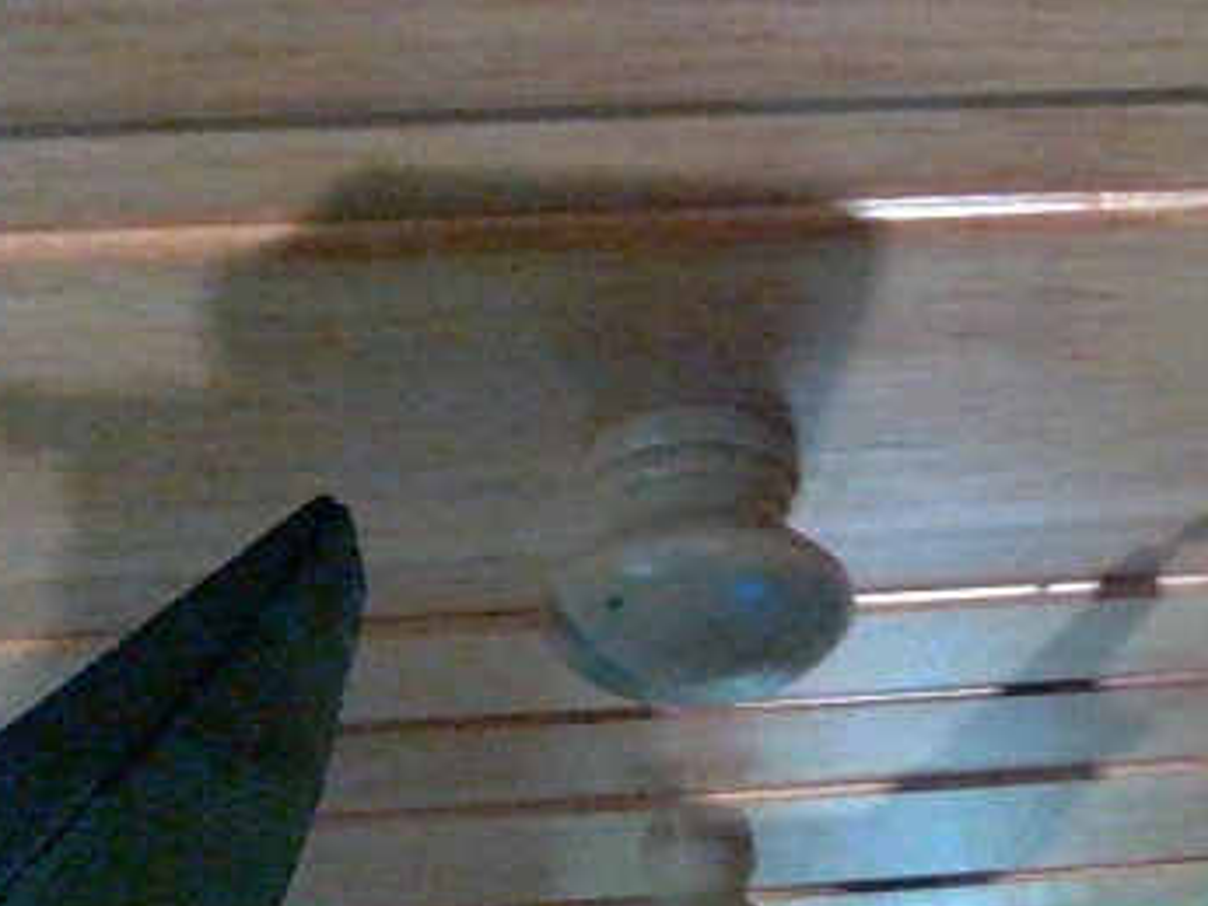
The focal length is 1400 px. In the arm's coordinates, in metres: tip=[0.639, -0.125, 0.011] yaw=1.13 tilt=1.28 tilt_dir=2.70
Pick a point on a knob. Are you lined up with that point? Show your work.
Knob: pixel (702, 568)
Spot straight below the gripper: (907, 585)
Error right in the image ≈ -0.014 m
Error up in the image ≈ -0.002 m
Image right, in the arm's axes = (cos(yaw), sin(yaw)) = (cos(1.13), sin(1.13)) = (0.427, 0.904)
Image up, in the arm's axes = (-sin(yaw), cos(yaw)) = (-0.904, 0.427)
Move = error right · image right + error up · image up = -0.014 · (0.427, 0.904) + (-0.002) · (-0.904, 0.427) = (-0.004, -0.014) m
Goal = tip + move = (0.639, -0.125) + (-0.004, -0.014) = (0.635, -0.139) m
Distance to move = √((-0.004)² + (-0.014)²) = 0.015 m
Lined up (within 0.02 m)? 0.015 < 0.02, so yes
